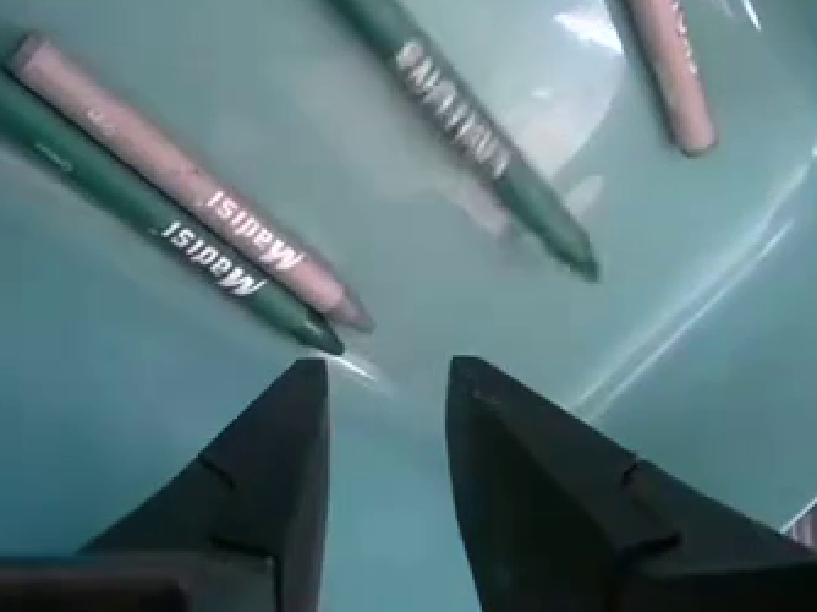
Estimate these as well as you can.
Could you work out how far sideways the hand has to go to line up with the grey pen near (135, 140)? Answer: Left by 3.9 centimetres
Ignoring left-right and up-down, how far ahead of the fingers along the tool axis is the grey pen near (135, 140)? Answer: 3.7 centimetres
